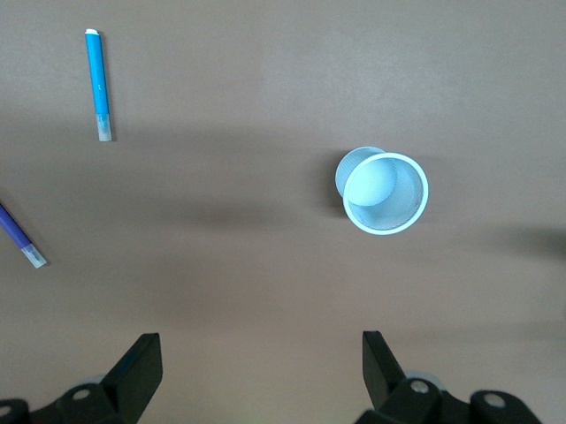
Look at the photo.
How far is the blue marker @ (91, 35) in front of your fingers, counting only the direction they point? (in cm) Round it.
27 centimetres.
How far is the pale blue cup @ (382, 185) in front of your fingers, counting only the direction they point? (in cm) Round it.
30 centimetres.
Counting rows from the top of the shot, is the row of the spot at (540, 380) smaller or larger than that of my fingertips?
Larger.
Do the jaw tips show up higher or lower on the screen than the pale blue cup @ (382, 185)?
Lower.
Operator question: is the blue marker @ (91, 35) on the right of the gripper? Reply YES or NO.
NO.
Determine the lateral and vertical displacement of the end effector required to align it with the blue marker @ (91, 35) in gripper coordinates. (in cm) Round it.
Left: 22 centimetres; up: 24 centimetres.
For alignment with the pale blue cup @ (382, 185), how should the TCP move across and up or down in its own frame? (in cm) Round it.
Right: 14 centimetres; up: 6 centimetres.
